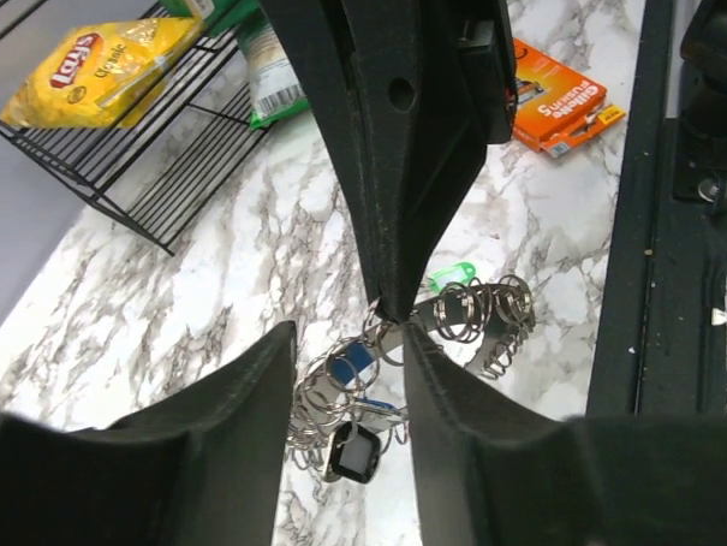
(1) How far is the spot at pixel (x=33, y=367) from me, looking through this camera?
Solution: 22.6 inches
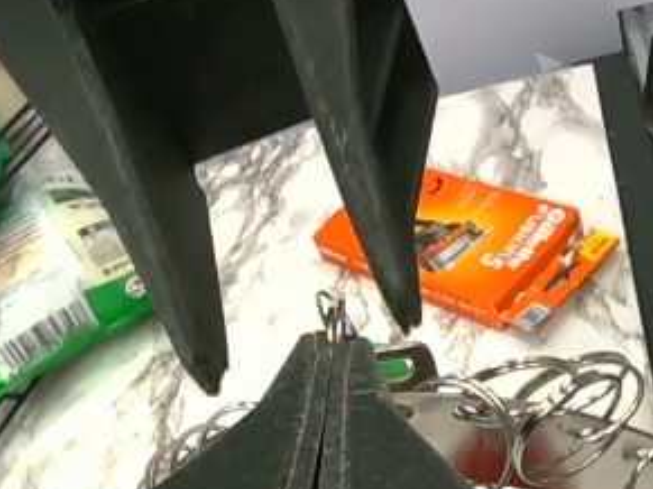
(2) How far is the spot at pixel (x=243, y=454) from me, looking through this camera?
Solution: 3.7 inches
